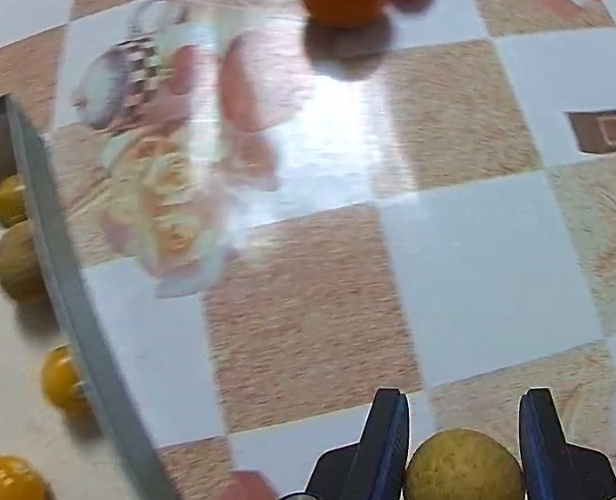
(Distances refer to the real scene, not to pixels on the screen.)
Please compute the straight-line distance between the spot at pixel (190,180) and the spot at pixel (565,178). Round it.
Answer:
5 in
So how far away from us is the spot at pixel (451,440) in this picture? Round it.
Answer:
4 in
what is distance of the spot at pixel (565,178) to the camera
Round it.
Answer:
7 in
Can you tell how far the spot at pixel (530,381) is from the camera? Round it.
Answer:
6 in
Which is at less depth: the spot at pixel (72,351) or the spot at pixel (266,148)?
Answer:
the spot at pixel (72,351)
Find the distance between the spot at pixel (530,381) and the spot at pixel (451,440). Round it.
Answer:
3 in
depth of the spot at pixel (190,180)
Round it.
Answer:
8 in
